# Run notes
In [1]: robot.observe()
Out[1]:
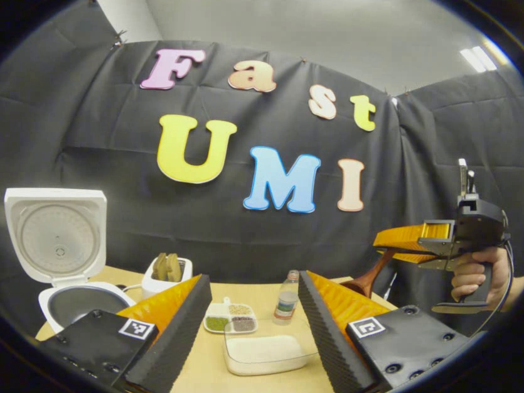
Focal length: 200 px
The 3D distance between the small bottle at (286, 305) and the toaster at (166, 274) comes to 389 mm.
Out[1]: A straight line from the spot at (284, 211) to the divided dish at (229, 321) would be 630 mm long.
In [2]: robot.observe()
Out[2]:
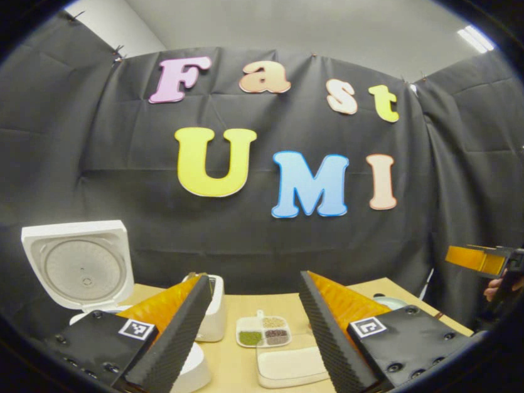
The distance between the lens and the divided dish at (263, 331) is 527 mm.
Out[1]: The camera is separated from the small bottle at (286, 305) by 528 mm.
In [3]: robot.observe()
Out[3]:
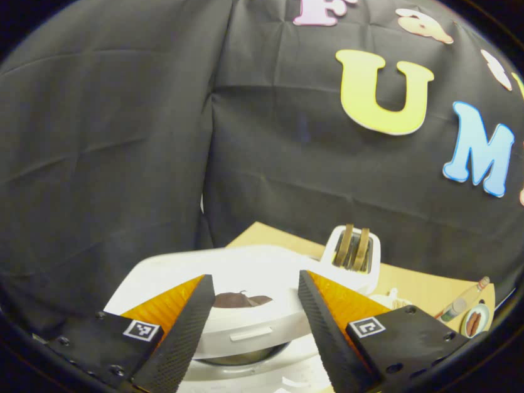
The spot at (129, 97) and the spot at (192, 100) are 243 mm apart.
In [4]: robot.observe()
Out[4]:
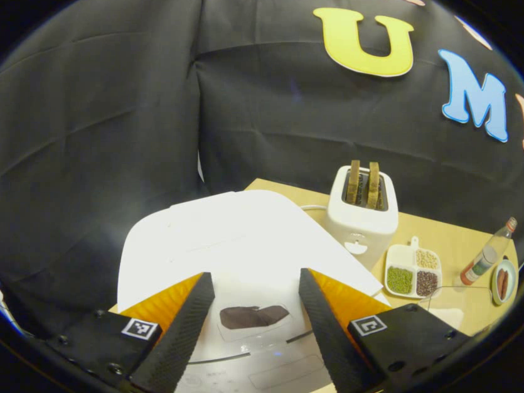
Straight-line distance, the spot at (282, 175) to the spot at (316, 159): 154 mm.
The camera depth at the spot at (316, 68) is 481 mm.
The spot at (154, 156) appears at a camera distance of 604 mm.
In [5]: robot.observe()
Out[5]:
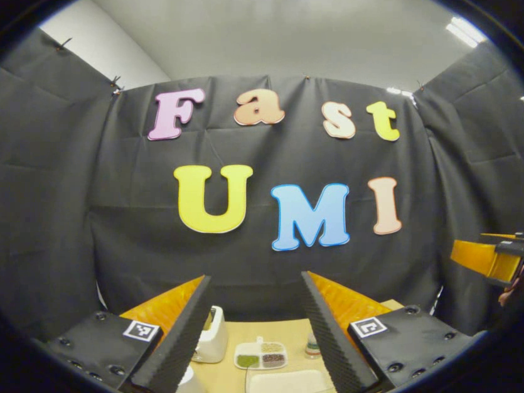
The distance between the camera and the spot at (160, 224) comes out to 776 mm.
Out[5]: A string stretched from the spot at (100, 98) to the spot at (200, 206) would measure 960 mm.
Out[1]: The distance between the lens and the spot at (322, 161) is 1024 mm.
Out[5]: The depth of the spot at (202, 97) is 852 mm.
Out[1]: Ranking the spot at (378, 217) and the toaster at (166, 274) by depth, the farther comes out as the spot at (378, 217).
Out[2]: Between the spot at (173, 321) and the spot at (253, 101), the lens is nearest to the spot at (173, 321).
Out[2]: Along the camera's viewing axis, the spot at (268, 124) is 886 mm out.
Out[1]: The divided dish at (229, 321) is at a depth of 546 mm.
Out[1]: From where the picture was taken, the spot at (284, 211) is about 987 mm away.
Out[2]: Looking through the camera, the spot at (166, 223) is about 835 mm away.
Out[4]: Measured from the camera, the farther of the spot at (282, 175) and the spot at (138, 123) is the spot at (282, 175).
